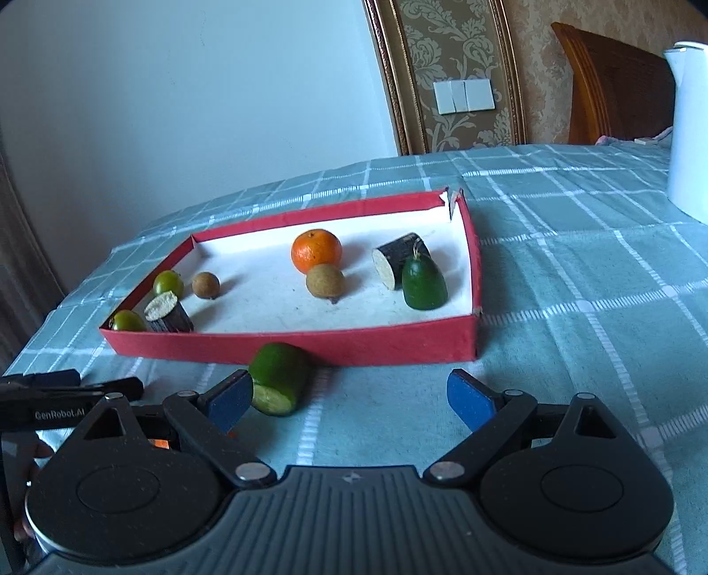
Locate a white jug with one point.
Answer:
[688,128]

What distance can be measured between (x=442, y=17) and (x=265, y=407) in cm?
92.1

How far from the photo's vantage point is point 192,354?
0.22 meters

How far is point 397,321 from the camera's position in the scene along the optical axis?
0.22 m

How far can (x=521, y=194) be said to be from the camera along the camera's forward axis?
349mm

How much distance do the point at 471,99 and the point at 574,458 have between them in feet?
2.97

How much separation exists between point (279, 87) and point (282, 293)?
702 millimetres

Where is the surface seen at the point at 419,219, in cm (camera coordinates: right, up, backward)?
(6.8, 7.4, -31.7)

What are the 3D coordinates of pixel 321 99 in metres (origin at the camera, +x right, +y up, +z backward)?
(-0.075, 0.507, -0.754)

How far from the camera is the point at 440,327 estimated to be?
0.16 m

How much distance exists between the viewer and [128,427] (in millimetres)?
62

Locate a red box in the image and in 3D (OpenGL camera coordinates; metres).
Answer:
(310, 345), at (-0.022, -0.028, -0.182)

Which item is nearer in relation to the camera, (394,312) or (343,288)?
(394,312)

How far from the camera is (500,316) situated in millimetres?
198

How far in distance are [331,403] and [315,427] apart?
0.02 meters

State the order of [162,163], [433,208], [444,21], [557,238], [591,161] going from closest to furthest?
[557,238] → [433,208] → [591,161] → [444,21] → [162,163]

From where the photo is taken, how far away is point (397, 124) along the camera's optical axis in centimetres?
73.4

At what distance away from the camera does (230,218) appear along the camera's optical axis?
50.4 centimetres

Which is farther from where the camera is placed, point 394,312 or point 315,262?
point 315,262
